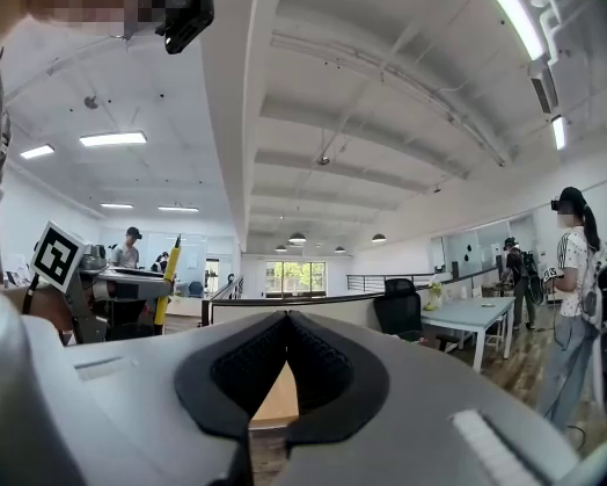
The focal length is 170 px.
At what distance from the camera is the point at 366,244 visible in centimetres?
701.0

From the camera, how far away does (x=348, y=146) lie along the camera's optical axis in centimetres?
345.0

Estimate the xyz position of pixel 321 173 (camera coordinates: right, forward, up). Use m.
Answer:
(0.495, 4.469, 1.854)

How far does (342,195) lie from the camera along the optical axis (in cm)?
585.5

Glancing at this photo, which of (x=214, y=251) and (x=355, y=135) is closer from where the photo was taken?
(x=355, y=135)

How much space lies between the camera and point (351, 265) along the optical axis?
716.5cm

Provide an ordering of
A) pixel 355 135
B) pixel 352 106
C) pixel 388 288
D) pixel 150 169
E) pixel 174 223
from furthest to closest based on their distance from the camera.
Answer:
pixel 174 223 > pixel 150 169 > pixel 355 135 > pixel 352 106 > pixel 388 288

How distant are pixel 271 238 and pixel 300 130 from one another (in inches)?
159.68

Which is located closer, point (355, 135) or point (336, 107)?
point (336, 107)

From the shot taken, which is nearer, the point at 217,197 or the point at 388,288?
the point at 388,288

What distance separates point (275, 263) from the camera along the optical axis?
623.3 cm

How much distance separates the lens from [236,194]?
2041 millimetres

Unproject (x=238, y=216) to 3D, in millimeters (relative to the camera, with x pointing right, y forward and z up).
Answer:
(-1137, 2892, 459)

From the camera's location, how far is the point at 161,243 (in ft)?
15.817

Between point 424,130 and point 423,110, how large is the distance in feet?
1.766

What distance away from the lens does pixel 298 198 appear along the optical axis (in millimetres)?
5459

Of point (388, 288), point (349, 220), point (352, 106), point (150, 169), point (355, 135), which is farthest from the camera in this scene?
point (349, 220)

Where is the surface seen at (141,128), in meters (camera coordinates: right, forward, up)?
(-3.094, 2.167, 2.183)

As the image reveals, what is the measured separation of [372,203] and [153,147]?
685.2cm

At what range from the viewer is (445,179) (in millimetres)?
4228

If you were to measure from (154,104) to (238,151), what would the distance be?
2494mm

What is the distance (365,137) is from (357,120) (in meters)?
0.354

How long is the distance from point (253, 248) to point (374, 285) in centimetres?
478.7
